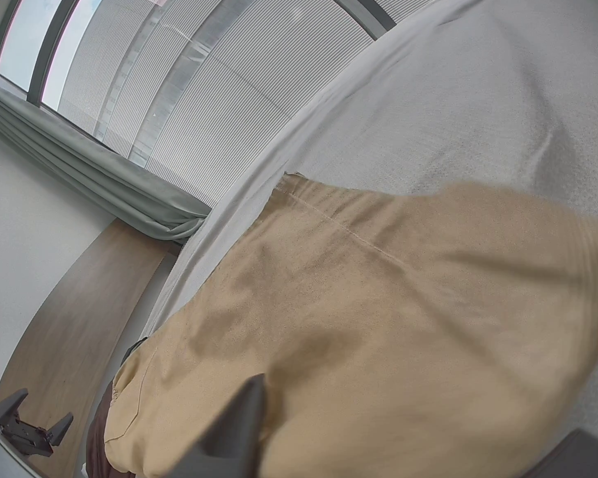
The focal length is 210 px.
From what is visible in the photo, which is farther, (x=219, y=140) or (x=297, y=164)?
(x=219, y=140)

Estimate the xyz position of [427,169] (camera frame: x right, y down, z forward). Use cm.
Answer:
(6.3, -3.5, 9.5)

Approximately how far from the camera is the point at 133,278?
2.926ft

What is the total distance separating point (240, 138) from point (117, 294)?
100.2cm

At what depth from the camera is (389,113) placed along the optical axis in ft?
0.548

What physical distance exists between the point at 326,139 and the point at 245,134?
961 mm

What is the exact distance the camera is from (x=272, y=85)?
0.924 meters

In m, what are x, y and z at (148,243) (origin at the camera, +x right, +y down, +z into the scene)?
(-0.885, 0.007, 1.079)

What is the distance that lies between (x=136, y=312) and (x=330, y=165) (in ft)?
3.681

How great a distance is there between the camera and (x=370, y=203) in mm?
107

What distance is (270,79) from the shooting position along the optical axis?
2.983 feet

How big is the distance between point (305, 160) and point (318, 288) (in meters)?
0.206

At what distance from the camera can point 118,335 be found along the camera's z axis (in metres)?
0.670

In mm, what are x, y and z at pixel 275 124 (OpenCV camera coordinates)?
(-113, -591, 1030)

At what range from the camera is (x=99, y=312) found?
0.669 meters

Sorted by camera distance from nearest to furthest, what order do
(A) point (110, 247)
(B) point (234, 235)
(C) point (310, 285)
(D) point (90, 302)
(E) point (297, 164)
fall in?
(C) point (310, 285) < (E) point (297, 164) < (B) point (234, 235) < (D) point (90, 302) < (A) point (110, 247)

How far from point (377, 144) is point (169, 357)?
0.807 feet

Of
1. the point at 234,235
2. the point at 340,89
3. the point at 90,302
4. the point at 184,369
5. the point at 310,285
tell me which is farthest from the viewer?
the point at 90,302

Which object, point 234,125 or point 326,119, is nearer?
point 326,119

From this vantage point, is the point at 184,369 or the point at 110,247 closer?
the point at 184,369

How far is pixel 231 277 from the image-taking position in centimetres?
16.3

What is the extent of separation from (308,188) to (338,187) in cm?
3.7

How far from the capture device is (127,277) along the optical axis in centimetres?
87.3
